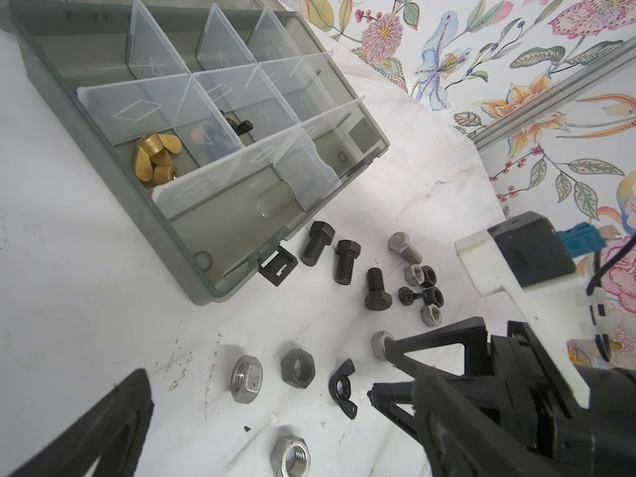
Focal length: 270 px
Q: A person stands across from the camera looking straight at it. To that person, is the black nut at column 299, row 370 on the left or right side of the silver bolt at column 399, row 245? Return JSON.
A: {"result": "right"}
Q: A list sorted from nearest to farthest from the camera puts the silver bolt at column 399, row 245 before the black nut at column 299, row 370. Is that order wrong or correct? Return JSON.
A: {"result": "wrong"}
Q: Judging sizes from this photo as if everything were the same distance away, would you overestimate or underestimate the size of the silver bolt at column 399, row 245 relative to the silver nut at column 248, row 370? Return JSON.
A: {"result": "underestimate"}
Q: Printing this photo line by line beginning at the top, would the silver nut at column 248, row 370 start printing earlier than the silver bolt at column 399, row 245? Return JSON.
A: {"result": "no"}
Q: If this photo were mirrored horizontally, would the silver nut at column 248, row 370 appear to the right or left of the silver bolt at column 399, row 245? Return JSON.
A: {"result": "right"}
